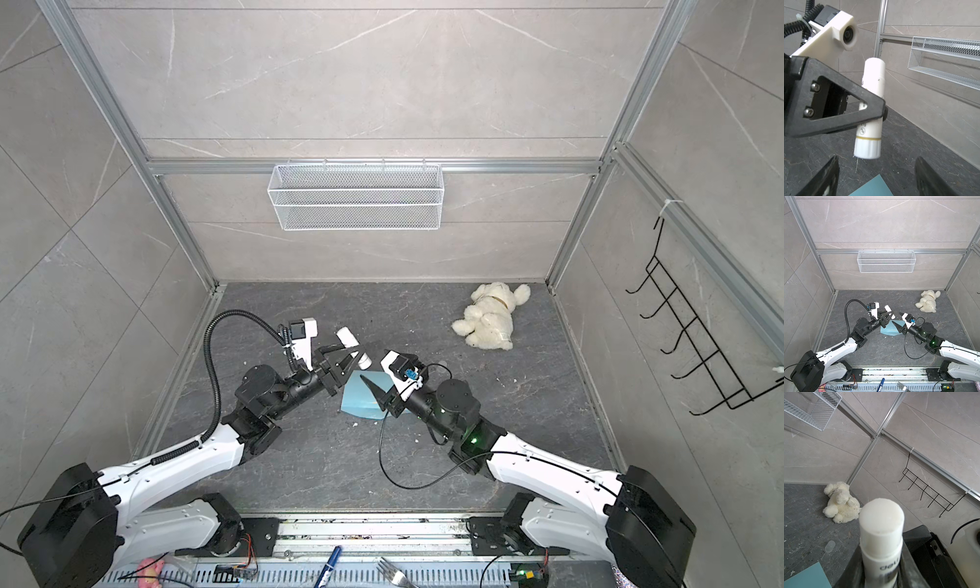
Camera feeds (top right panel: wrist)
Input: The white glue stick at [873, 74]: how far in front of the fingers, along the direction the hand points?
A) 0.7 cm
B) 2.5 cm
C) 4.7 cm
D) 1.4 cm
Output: C)
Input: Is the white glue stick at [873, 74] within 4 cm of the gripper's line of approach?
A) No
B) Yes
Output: A)
